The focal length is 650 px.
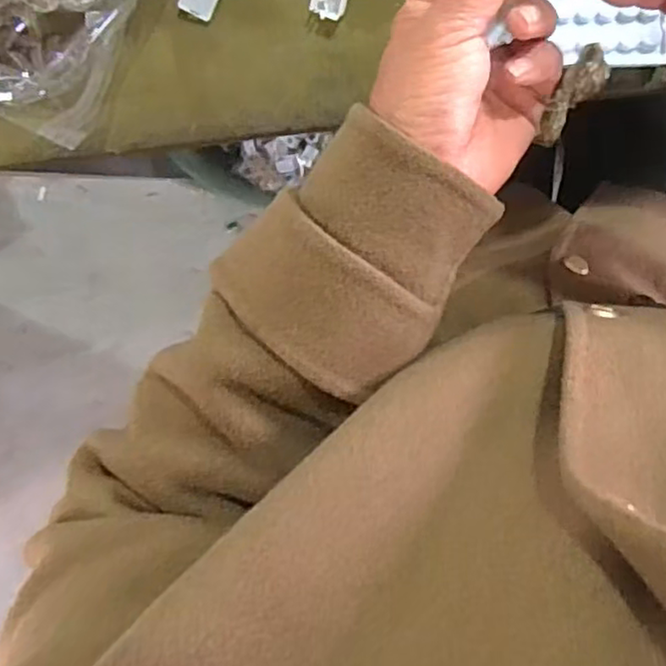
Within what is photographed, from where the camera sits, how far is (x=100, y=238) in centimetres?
114.9

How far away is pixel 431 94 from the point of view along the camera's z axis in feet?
0.774

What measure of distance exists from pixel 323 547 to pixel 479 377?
91mm

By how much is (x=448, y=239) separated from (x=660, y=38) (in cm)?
17.9

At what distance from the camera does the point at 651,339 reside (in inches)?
10.22

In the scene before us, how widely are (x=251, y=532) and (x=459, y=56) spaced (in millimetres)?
180

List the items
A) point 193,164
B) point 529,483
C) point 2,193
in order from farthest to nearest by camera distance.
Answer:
point 2,193
point 193,164
point 529,483

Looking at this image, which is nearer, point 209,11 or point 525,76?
point 525,76

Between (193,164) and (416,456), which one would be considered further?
(193,164)

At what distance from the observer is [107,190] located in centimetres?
112.9

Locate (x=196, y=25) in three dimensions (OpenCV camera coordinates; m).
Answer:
(-0.078, -0.179, 0.372)

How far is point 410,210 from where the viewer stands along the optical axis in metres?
0.252

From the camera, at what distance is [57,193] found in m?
1.128

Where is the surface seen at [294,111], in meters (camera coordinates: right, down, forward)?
(-0.021, -0.131, 0.375)

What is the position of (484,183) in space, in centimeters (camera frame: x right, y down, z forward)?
(6.3, -6.2, 25.6)

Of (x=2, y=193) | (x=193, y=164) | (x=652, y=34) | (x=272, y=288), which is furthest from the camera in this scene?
(x=2, y=193)

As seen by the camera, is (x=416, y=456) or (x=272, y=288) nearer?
(x=416, y=456)

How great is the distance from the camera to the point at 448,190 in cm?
24.7

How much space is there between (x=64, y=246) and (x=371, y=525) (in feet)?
3.469

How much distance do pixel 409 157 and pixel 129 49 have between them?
222mm

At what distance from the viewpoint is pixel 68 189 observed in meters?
1.130

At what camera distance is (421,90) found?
0.237 metres
